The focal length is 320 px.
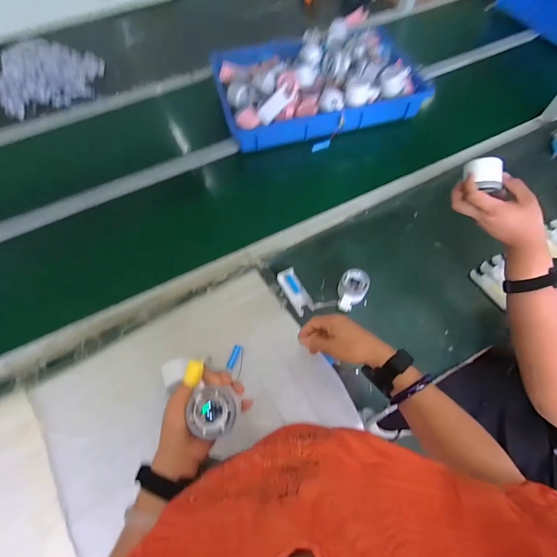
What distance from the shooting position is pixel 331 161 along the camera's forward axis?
0.922m

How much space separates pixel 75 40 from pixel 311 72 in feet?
2.719

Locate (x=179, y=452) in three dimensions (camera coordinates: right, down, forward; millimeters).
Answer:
(-114, 200, 370)

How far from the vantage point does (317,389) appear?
589 mm

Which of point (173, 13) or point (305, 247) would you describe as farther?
point (173, 13)

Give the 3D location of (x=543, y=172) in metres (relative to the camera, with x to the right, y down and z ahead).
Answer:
(0.698, -0.280, 0.852)

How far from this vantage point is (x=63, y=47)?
3.350 ft

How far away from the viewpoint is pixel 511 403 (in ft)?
2.318

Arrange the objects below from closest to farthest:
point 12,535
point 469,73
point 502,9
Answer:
point 12,535
point 469,73
point 502,9

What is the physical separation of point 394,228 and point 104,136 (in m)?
1.014

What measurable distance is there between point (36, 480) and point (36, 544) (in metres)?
0.092

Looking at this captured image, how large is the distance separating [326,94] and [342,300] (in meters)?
0.554

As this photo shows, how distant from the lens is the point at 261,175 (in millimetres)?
881

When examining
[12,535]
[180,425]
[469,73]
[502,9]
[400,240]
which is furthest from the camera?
[502,9]

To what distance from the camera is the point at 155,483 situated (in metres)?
0.368

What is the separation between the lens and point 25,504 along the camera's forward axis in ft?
1.738

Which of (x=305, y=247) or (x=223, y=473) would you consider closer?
(x=223, y=473)

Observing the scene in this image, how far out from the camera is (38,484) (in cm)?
54.3

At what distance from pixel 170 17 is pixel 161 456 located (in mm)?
1485

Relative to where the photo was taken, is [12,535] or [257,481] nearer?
[257,481]

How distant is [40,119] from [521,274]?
1.306 meters

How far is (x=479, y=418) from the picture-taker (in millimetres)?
724

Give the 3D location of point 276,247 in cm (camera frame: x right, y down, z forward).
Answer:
(-0.4, -7.4, 76.1)
